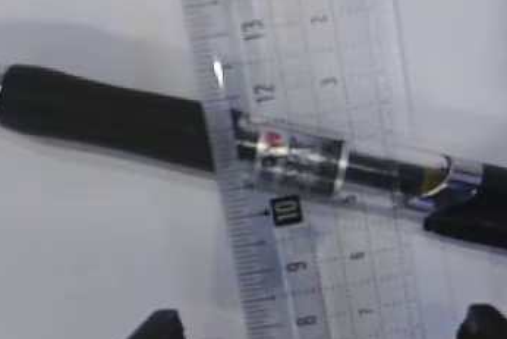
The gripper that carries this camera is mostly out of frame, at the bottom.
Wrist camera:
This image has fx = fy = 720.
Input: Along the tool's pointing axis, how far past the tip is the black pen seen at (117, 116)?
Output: 14 mm
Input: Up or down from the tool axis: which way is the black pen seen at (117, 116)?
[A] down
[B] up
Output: [B]
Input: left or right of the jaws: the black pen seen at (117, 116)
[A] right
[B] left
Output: [B]
